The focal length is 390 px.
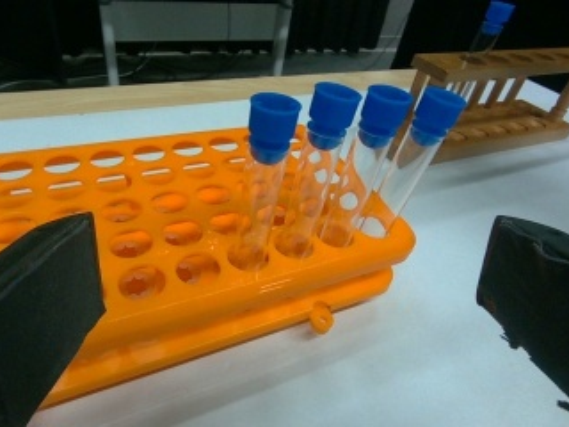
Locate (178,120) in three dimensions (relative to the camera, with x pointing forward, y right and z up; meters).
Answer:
(0.341, -0.096, 0.084)

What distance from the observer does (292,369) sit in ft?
0.598

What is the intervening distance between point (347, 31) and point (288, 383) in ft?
8.647

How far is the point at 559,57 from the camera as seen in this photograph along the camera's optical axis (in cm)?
36.1

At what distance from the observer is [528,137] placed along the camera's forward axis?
15.91 inches

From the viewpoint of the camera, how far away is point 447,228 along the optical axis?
28.6 cm

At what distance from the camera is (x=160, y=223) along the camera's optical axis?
17.2cm

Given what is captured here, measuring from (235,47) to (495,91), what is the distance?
2.008 meters

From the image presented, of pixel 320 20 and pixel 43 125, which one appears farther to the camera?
pixel 320 20

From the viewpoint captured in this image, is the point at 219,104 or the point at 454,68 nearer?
the point at 454,68

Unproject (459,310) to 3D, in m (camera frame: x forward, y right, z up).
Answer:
(0.229, 0.100, -0.055)

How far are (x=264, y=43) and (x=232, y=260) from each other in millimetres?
2292

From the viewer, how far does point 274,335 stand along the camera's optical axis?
19.4 cm

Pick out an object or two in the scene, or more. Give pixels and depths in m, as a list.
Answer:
- orange rack [143, 248]: 0.166 m

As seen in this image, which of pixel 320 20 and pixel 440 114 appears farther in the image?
pixel 320 20

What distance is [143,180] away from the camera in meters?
0.195

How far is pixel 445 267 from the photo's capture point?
254 millimetres

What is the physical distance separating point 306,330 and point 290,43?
7.851 ft
